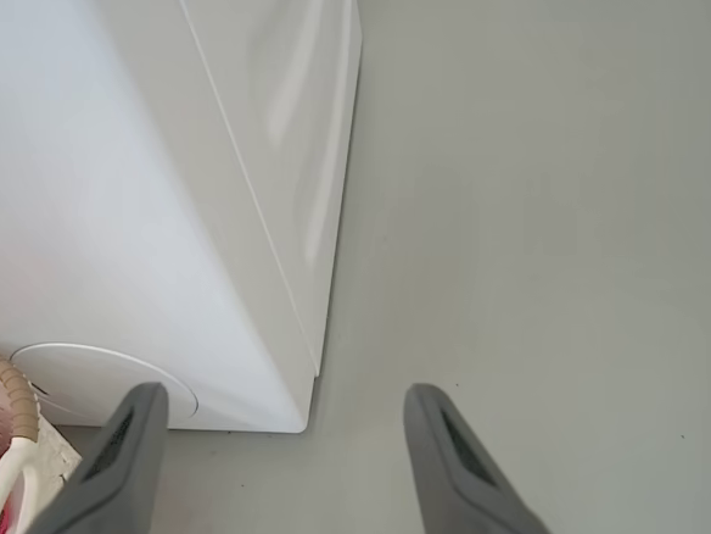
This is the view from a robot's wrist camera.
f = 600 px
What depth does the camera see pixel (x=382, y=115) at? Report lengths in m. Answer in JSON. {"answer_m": 0.55}
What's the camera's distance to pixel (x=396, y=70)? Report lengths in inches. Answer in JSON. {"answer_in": 23}
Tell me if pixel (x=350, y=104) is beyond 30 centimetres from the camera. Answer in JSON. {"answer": true}
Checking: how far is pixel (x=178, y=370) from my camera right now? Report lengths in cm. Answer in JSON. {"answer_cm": 31}
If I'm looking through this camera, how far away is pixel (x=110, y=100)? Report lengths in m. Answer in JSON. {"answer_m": 0.17}
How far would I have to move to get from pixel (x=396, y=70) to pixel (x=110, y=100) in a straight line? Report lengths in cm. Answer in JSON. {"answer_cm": 45}
